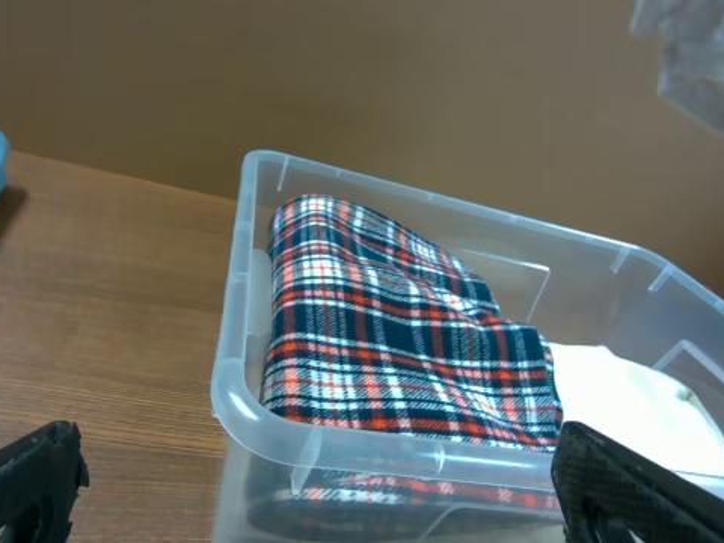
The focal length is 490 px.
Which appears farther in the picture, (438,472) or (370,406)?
(370,406)

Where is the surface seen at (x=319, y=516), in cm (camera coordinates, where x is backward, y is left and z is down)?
(-19.8, 1.8, 10.0)

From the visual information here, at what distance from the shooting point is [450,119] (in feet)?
1.917

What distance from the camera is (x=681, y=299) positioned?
43.3cm

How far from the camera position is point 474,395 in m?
0.265

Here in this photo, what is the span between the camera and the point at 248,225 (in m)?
0.250

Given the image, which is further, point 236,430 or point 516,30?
point 516,30

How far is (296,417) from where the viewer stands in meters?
0.201

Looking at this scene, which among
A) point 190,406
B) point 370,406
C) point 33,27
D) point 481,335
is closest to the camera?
point 370,406

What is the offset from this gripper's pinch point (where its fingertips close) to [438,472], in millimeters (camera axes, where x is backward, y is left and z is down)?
(-68, -33, 32)

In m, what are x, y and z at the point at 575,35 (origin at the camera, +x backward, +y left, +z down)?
(-0.552, -0.232, -0.258)

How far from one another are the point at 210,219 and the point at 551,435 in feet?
1.331

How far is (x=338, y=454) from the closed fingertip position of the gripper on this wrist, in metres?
0.063

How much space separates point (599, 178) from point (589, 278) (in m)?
0.247

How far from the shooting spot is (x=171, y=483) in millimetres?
260

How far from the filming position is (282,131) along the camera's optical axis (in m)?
0.559

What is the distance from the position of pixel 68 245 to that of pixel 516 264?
398mm

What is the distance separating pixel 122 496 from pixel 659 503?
25.6 cm

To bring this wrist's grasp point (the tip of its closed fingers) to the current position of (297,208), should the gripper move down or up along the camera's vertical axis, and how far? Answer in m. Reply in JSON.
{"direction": "up", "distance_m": 0.076}

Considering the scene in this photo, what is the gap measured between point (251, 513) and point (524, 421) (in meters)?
0.151

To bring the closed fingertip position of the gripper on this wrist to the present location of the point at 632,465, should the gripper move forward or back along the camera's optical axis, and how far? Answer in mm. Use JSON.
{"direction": "back", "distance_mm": 18}

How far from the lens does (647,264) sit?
0.458 metres

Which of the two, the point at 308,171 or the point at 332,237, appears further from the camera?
the point at 308,171

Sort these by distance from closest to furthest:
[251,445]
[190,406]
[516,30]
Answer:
[251,445]
[190,406]
[516,30]

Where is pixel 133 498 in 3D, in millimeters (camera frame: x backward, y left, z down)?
(-246, 120, 119)

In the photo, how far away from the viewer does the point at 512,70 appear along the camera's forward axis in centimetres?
56.3

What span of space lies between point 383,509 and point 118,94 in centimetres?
50.4
